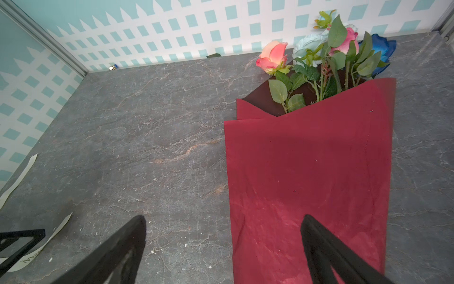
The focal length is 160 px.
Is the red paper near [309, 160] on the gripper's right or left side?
right
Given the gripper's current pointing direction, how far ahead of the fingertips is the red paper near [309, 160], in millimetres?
approximately 150 millimetres
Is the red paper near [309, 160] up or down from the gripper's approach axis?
down
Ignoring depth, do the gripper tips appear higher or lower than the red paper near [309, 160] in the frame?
lower
